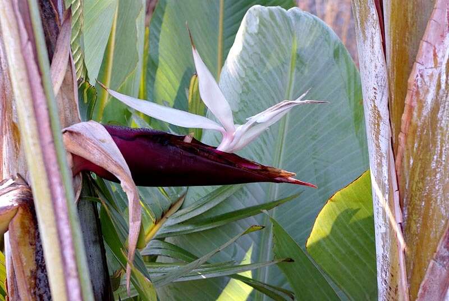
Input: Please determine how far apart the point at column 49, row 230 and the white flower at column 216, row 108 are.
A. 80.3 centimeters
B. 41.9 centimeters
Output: B. 41.9 centimeters
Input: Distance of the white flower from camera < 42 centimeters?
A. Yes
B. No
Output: B. No
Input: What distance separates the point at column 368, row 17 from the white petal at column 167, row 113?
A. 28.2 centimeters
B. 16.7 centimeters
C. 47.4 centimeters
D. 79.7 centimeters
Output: A. 28.2 centimeters
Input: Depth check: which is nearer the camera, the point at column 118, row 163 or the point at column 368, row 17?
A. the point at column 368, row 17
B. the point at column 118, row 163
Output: B. the point at column 118, row 163
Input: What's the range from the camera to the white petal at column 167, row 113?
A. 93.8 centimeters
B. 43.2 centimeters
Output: A. 93.8 centimeters
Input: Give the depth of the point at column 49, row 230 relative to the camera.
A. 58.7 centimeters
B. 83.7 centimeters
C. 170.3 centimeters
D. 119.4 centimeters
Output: A. 58.7 centimeters
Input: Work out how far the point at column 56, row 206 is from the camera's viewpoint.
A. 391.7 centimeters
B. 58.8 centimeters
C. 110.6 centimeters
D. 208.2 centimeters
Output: B. 58.8 centimeters
